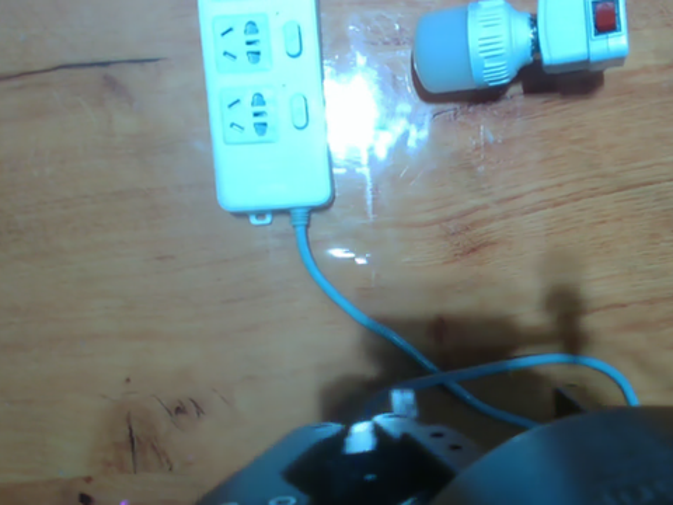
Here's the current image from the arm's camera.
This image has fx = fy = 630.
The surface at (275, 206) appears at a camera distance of 39.8 centimeters.
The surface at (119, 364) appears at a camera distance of 43.8 centimeters.
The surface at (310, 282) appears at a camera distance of 42.9 centimeters.
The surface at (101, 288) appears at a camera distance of 43.5 centimeters.
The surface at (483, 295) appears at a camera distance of 42.5 centimeters.
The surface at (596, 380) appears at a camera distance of 42.4 centimeters.
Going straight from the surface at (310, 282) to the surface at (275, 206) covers 6.1 centimeters.
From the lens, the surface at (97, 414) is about 44.1 centimeters away.
